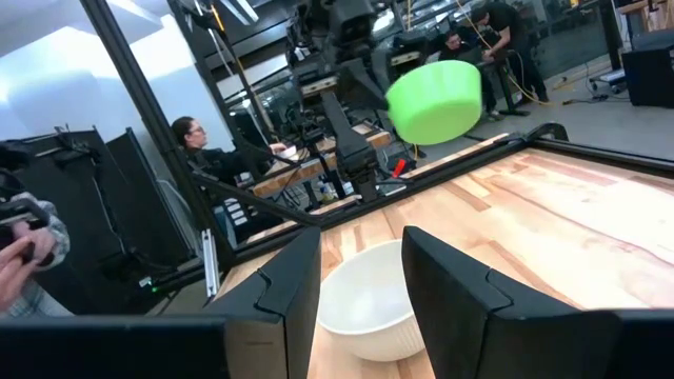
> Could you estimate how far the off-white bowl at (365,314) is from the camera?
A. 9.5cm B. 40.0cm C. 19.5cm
B.
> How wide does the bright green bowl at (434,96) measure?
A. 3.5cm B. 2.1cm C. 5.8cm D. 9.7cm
D.
